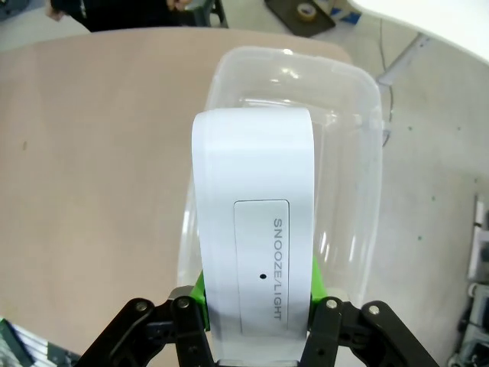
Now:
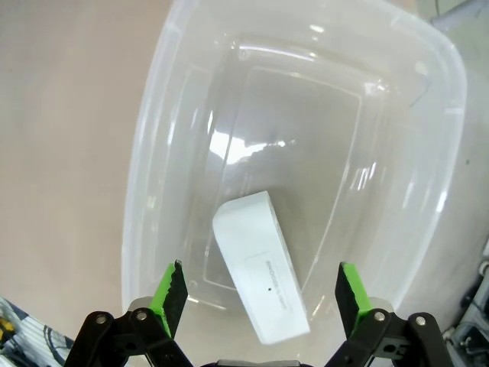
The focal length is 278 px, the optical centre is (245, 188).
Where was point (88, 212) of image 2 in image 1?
[131, 222]
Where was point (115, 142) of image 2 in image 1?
[159, 166]
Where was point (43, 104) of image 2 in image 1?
[95, 140]
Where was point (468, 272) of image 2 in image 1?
[458, 298]
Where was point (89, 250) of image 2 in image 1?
[129, 256]
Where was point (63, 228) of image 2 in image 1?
[105, 240]
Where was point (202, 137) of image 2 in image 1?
hidden
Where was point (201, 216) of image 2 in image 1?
hidden
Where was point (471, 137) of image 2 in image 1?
[432, 175]
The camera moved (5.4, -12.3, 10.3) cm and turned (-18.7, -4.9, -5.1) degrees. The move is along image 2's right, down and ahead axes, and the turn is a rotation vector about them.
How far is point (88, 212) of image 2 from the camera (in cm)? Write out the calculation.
Match in image 1: (131, 222)
Lens distortion: too large to triangulate
Estimated depth: about 29.9 cm
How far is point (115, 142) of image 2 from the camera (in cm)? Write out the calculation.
Match in image 1: (159, 166)
Lens distortion: too large to triangulate
Estimated depth: about 27.7 cm
